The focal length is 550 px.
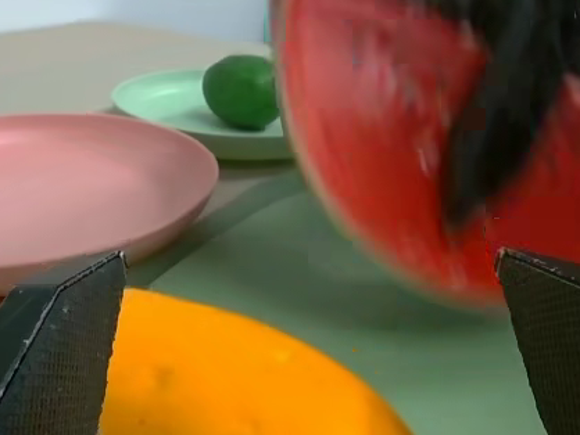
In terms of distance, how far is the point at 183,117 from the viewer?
17.26 inches

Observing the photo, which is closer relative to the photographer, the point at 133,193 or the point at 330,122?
the point at 330,122

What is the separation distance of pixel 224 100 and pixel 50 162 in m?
0.129

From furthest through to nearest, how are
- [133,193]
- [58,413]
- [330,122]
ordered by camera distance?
[133,193]
[330,122]
[58,413]

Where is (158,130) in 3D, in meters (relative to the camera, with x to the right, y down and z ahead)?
(-0.083, -0.055, 0.344)

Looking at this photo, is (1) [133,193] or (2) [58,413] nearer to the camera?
(2) [58,413]

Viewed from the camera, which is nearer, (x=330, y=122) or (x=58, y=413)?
(x=58, y=413)

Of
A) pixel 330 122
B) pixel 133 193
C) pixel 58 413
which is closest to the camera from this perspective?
pixel 58 413

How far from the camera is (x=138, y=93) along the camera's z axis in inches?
17.33

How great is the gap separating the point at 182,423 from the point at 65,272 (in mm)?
44

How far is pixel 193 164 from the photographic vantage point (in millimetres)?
317

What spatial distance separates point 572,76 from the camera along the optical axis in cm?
16.5

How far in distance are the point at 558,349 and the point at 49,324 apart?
0.240 ft

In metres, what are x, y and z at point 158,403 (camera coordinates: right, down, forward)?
(-0.027, 0.038, 0.110)

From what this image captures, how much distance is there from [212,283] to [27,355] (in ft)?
0.599

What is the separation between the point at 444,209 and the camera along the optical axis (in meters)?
0.175

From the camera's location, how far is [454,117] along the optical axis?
17.2 cm

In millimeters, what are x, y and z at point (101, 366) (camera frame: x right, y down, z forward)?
(-31, 25, 88)

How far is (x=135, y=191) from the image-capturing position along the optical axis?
1.051 feet

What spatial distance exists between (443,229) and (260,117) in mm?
249

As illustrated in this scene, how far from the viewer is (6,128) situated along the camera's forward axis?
0.357 metres

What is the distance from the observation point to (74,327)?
0.248ft
